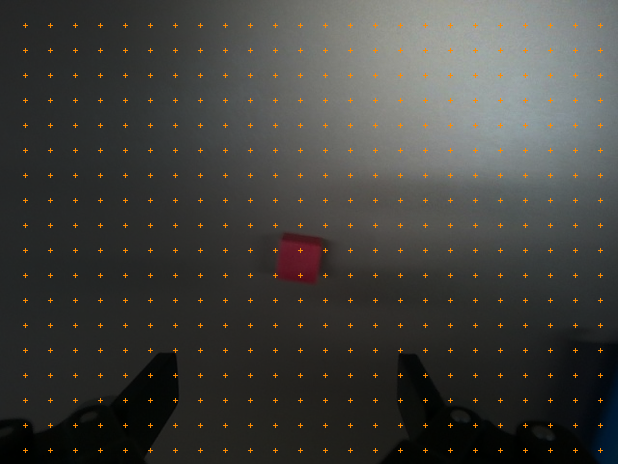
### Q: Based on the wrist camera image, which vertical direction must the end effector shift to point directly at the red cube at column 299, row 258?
up

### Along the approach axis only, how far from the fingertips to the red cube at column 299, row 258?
5.8 inches

